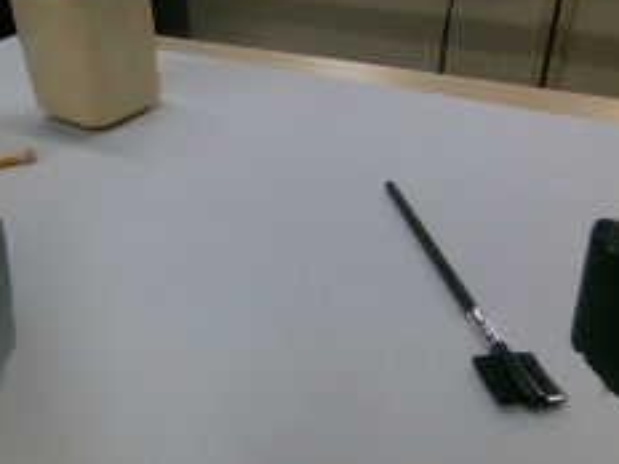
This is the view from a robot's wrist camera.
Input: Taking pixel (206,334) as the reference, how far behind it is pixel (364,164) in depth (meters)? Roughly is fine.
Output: 0.13 m
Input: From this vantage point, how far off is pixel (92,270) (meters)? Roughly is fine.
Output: 0.29 m
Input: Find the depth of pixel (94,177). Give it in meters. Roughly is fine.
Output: 0.37 m
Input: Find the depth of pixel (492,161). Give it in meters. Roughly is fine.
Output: 0.37 m
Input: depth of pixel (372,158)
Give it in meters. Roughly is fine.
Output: 0.38 m
